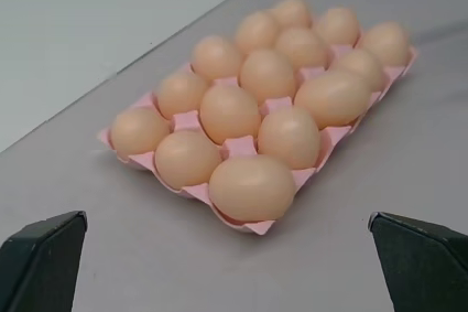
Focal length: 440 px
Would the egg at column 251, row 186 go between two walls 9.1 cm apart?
Yes.
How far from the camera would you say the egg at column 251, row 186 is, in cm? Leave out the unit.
23.9
